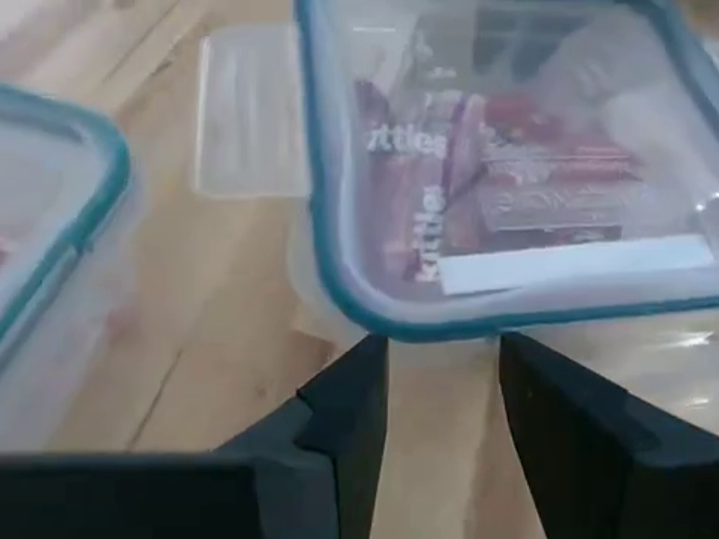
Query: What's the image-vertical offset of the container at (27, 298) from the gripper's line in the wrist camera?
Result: 8 millimetres up
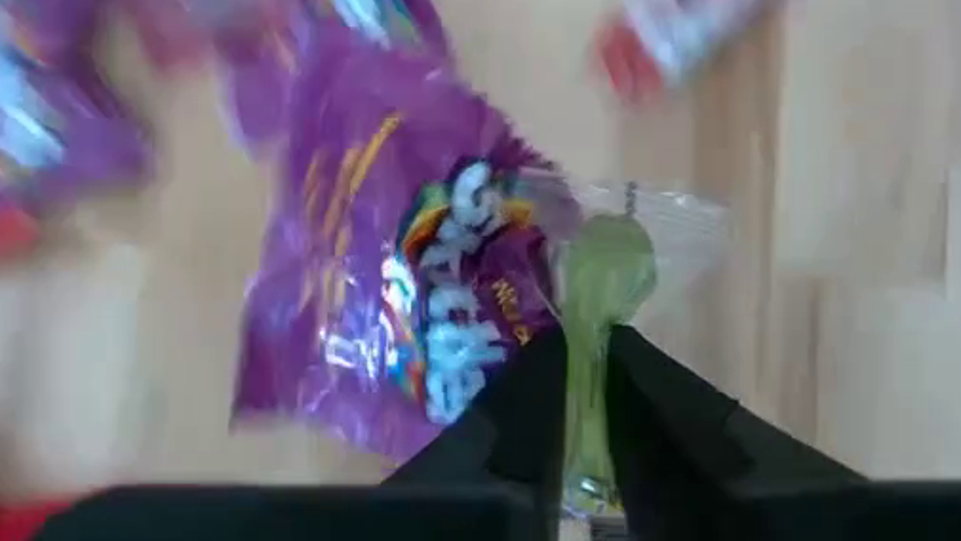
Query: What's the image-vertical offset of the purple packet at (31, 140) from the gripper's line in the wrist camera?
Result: 24 millimetres up
